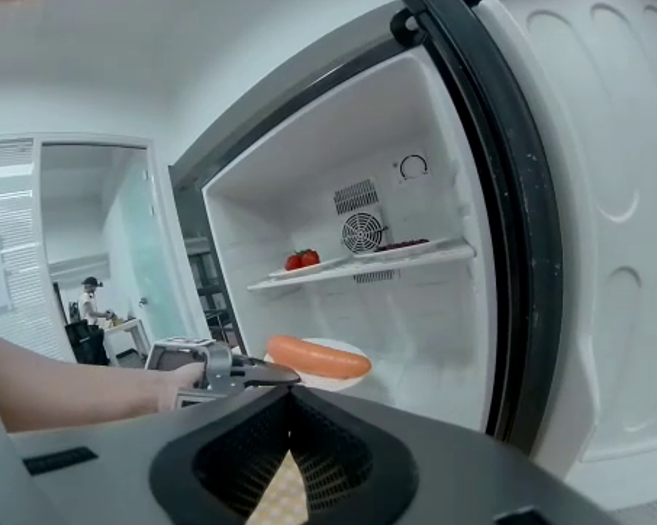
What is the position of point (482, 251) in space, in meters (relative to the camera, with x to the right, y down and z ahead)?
(0.122, -0.011, 0.162)

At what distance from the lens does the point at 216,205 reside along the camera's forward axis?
32.6 centimetres

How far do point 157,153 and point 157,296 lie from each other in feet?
3.96

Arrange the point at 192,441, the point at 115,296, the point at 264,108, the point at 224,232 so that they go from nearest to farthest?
the point at 192,441 → the point at 224,232 → the point at 264,108 → the point at 115,296

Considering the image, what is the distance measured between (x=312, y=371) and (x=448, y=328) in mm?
248

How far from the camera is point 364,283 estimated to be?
420mm

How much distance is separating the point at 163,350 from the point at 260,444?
7.71 inches

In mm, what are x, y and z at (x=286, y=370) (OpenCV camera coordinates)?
(-51, 138, 256)

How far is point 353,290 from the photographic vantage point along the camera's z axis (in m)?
0.43

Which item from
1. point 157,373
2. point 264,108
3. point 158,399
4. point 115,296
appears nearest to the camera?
point 158,399

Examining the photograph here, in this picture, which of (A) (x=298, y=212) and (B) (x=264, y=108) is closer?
(A) (x=298, y=212)

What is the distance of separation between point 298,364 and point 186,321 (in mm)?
1502

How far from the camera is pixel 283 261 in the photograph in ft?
1.44

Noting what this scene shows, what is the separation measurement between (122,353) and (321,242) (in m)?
3.90

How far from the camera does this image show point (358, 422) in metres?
0.07

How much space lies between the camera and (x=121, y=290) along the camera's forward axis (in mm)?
2101

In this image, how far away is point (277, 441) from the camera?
0.268ft

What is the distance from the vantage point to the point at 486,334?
0.17 metres

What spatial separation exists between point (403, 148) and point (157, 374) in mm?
442

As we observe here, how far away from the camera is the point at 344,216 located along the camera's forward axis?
40.9 centimetres

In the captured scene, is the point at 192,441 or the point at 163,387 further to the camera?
the point at 163,387

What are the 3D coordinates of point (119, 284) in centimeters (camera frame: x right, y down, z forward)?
(-270.8, 23.2, 209.5)

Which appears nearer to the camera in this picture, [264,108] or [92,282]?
[264,108]
